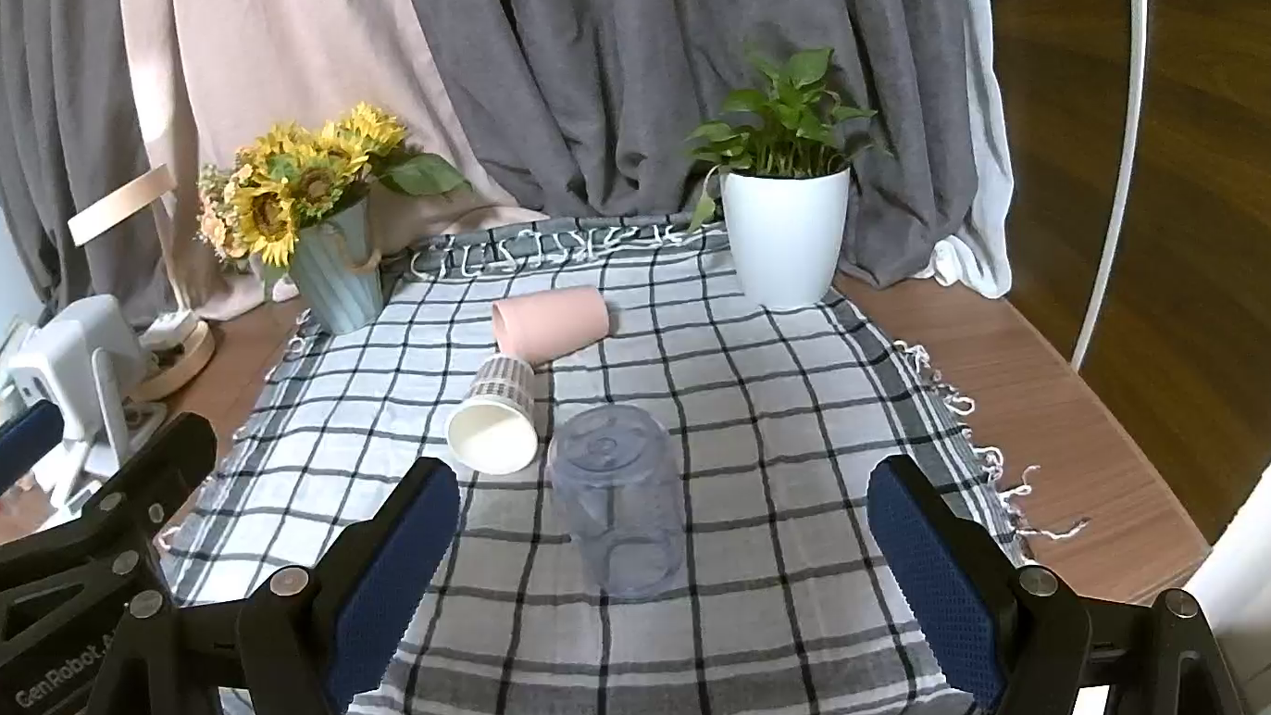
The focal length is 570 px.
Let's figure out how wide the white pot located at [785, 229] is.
About 12.0 centimeters, judging by the image.
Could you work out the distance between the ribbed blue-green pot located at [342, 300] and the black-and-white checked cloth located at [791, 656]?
Somewhere around 63.5 centimeters.
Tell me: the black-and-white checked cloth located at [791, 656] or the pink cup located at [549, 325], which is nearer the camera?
Pretty sure it's the black-and-white checked cloth.
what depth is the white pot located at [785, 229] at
That's 56.4 centimeters.
